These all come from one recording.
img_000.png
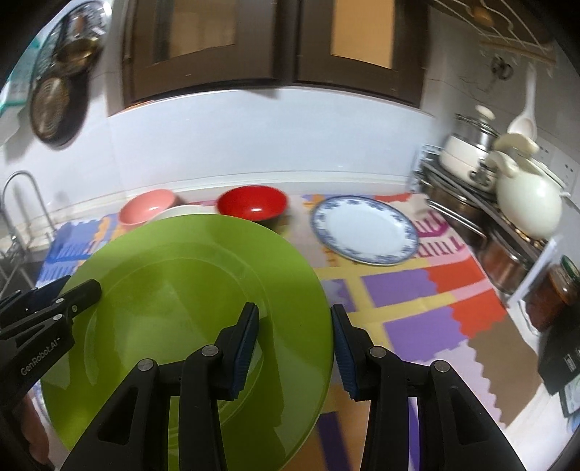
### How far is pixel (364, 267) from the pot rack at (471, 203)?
around 0.283 m

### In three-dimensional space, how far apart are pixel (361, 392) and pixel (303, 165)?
around 0.461 m

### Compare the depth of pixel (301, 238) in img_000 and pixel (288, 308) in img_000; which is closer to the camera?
pixel (288, 308) in img_000

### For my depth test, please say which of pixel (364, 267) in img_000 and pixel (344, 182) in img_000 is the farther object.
pixel (344, 182) in img_000

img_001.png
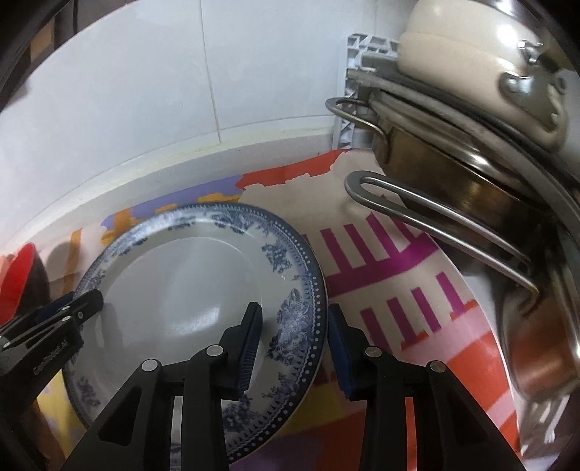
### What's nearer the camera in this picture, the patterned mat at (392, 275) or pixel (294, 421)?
pixel (294, 421)

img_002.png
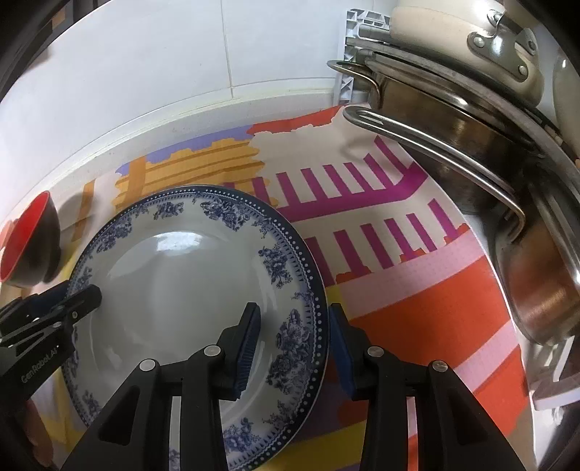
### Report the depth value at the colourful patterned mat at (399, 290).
around 0.135 m

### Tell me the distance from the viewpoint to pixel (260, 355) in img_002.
around 0.106 m

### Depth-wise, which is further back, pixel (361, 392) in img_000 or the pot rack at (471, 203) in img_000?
the pot rack at (471, 203) in img_000

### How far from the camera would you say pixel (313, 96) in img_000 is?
around 0.362 m

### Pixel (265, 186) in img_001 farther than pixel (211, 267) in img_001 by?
around 0.070 m

